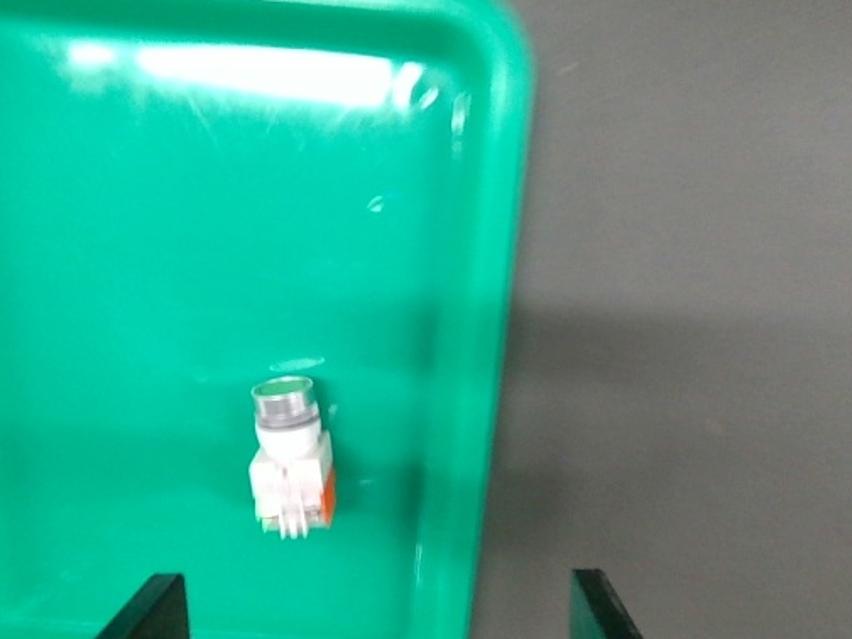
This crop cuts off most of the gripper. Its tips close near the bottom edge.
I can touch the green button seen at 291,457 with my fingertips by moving 46 millimeters to the left, 14 millimeters up and 116 millimeters forward.
